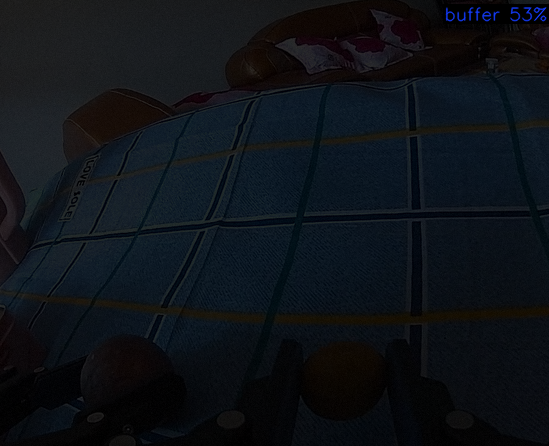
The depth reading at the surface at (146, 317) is 22.5cm.
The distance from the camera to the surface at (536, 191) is 19.7cm.
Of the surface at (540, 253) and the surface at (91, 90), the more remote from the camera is the surface at (91, 90).
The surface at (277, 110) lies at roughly 33.1cm from the camera.
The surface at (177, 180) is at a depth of 33.4cm.
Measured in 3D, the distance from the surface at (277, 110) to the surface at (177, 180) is 11.3cm.
